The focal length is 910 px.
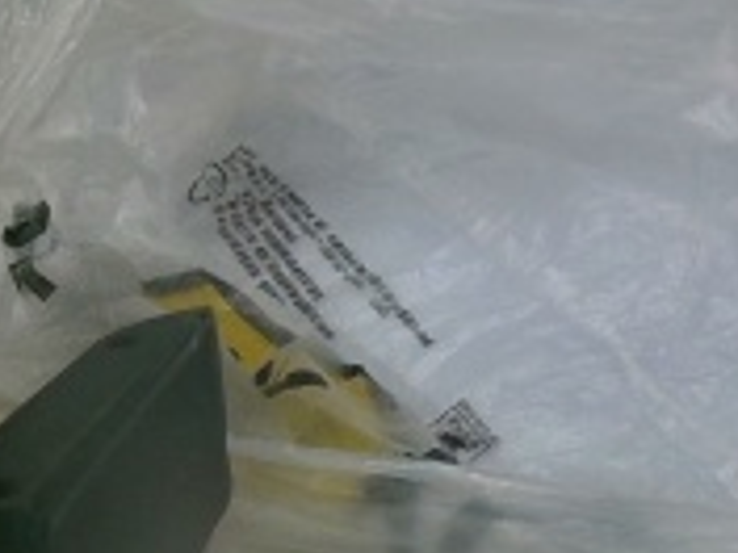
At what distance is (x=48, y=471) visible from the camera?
0.07m

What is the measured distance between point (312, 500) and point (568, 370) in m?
0.08

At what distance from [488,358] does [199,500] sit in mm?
135

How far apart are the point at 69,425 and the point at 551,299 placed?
169 mm

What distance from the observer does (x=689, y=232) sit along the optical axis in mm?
245

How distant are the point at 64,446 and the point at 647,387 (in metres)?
0.16

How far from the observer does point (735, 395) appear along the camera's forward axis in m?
0.20

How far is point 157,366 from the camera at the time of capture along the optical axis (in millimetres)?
89

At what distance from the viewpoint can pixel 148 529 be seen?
0.08 meters

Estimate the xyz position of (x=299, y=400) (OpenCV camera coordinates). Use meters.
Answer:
(-0.014, 0.026, 0.199)

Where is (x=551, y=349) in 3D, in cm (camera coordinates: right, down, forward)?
(4.5, 1.8, 22.1)

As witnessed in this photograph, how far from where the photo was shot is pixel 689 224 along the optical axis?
24.7 cm

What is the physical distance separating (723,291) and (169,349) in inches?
7.00

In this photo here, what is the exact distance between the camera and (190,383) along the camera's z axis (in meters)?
0.09

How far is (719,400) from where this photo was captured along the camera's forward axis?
20.3 centimetres

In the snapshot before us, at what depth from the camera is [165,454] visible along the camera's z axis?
0.09 metres

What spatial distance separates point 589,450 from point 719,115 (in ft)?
0.43

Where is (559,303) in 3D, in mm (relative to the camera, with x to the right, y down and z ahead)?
(49, 7, 231)
